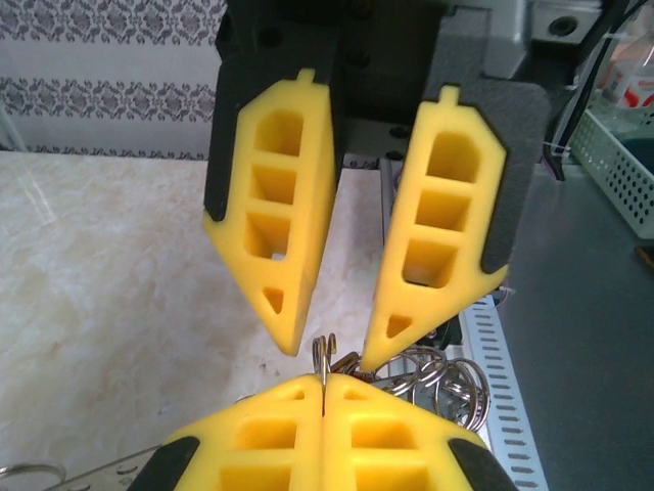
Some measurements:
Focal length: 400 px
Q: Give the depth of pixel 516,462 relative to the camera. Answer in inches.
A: 13.7 inches
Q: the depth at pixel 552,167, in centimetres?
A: 67.3 centimetres
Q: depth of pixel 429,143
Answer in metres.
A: 0.087 metres
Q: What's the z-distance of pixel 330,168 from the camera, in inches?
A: 4.4 inches
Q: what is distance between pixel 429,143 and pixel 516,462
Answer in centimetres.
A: 36.6 centimetres
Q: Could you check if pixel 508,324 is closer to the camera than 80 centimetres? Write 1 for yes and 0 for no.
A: 1
